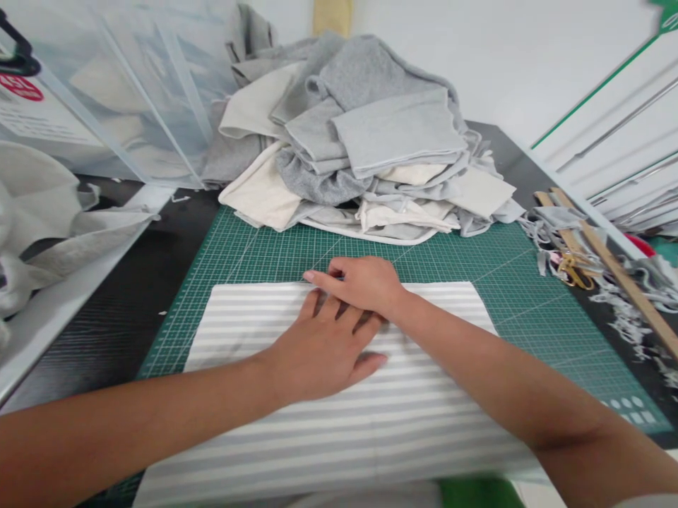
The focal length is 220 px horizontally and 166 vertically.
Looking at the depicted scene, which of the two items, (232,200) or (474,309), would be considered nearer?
(474,309)

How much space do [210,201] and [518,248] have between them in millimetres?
598

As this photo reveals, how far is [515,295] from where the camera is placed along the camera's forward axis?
341 millimetres

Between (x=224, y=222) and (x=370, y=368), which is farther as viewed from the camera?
(x=224, y=222)

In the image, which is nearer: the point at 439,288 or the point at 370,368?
the point at 370,368

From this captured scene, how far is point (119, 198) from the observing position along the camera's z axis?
386mm

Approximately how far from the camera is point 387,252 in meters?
0.36

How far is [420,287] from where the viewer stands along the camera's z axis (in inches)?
12.90

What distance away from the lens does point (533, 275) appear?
376 mm

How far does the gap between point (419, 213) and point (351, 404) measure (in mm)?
359

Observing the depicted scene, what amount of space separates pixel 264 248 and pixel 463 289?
32.4cm

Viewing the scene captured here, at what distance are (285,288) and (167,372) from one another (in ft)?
0.52

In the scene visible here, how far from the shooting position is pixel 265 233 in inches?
14.17

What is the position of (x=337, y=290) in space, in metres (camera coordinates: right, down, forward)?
(-0.001, 0.057, 0.259)

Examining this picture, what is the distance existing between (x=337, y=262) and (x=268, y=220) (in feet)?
0.48

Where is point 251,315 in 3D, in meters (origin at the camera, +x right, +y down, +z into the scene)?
(-0.106, 0.100, 0.272)

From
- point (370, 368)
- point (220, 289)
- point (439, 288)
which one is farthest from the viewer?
point (439, 288)

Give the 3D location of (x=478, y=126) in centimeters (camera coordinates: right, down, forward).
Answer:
(58.7, -70.6, 86.4)

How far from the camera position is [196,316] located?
0.27 meters

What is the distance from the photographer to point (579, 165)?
3.269ft

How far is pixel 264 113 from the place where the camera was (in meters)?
0.34

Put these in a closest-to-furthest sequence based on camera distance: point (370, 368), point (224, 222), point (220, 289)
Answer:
point (370, 368)
point (220, 289)
point (224, 222)

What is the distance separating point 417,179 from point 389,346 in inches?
12.40
